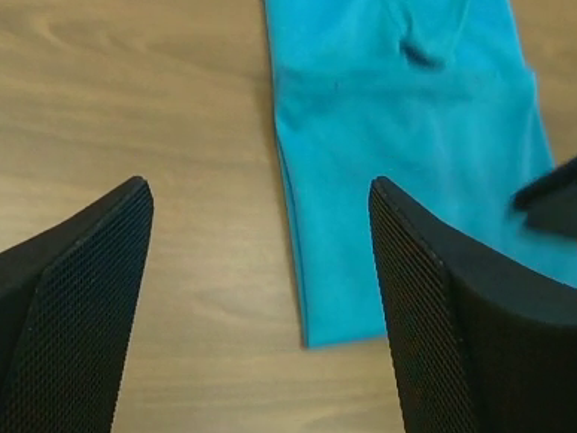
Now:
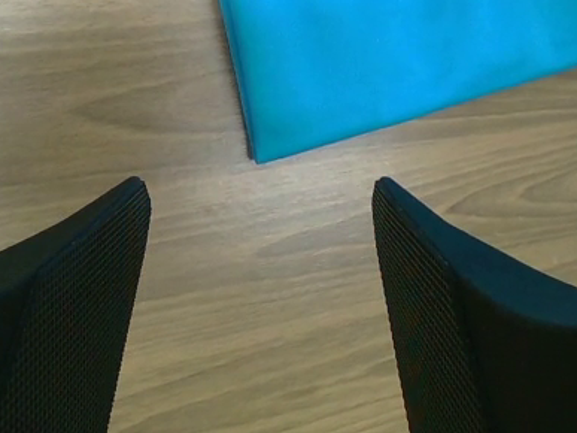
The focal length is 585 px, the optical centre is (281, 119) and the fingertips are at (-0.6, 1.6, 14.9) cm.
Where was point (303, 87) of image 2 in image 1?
[341, 294]
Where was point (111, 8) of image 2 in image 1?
[225, 231]
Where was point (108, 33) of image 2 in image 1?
[221, 247]
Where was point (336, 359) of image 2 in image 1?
out of view
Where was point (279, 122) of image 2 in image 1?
[324, 315]
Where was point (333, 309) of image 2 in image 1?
out of view
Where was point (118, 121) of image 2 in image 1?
[217, 305]
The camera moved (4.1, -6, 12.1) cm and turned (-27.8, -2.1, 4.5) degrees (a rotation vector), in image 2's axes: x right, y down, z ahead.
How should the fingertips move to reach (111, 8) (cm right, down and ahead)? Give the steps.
Match in image 1: (225, 231)
Lens distortion: small
Without the rotation = (225, 231) rotated by (27.8, 2.1, -4.5) degrees = (243, -56)
Parallax in x = 243 - 111 = 132 px
Pixels from centre = 243 - 281 = -38 px
Depth = (focal length * move right - pixels from centre * move ahead) / parallax = (585 * 4.1 - (-38) * 12.1) / 132 = (2398.5 - (-459.8)) / 132 = 2858.3 / 132 = 21.7 cm
Right of the camera = (x - centre x) * depth / focal length = (111 - 281) * 21.7 / 585 = -6.3 cm
Down from the camera = (y - centre y) * depth / focal length = (8 - 119) * 21.7 / 585 = -4.1 cm
From the fingertips = (right, down, depth) - fingertips = (-6.3, -4.1, 21.7) - (-0.6, 1.6, 14.9) = (-5.7, -5.7, 6.8) cm
Is that point where the fingertips would close? no
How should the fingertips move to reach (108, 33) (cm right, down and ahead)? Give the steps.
Match in image 1: (221, 247)
Lens distortion: small
Without the rotation = (221, 247) rotated by (27.8, 2.1, -4.5) degrees = (241, -39)
Parallax in x = 241 - 108 = 133 px
Pixels from centre = 241 - 281 = -40 px
Depth = (focal length * move right - pixels from centre * move ahead) / parallax = (585 * 4.1 - (-40) * 12.1) / 133 = (2398.5 - (-484)) / 133 = 2882.5 / 133 = 21.7 cm
Right of the camera = (x - centre x) * depth / focal length = (108 - 281) * 21.7 / 585 = -6.4 cm
Down from the camera = (y - centre y) * depth / focal length = (33 - 119) * 21.7 / 585 = -3.2 cm
From the fingertips = (right, down, depth) - fingertips = (-6.4, -3.2, 21.7) - (-0.6, 1.6, 14.9) = (-5.8, -4.8, 6.8) cm
Is that point where the fingertips would close? no
